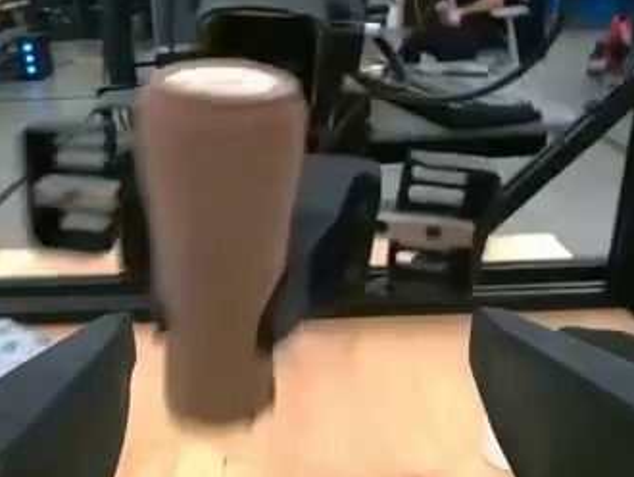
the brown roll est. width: 4 centimetres.
